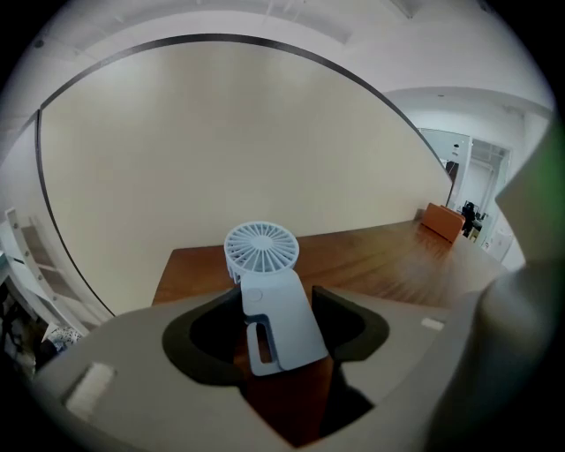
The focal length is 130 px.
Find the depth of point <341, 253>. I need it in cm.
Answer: 17.6 cm
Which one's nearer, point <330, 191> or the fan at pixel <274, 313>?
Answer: the fan at pixel <274, 313>
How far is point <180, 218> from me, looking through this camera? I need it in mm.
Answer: 136 mm
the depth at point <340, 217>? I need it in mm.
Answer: 219 mm
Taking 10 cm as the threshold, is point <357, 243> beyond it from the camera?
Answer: yes
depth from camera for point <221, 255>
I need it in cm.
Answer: 15.1 cm
